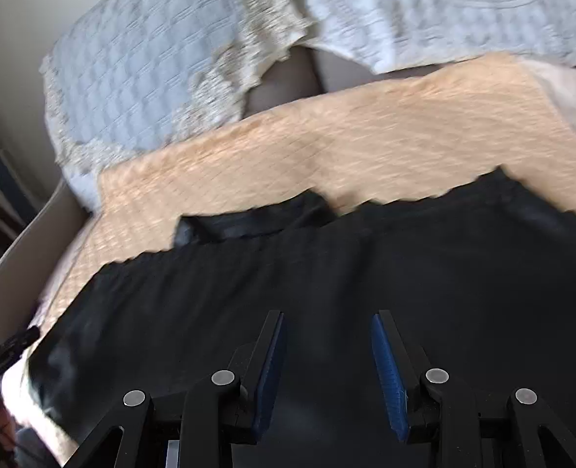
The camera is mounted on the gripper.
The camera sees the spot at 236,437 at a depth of 7 centimeters.
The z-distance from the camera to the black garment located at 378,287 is 21 centimeters.
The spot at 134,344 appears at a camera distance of 26 centimeters.
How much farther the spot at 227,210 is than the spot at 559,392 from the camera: 31 centimeters.
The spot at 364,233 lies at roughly 24 centimeters from the camera.
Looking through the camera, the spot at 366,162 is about 37 centimeters away.
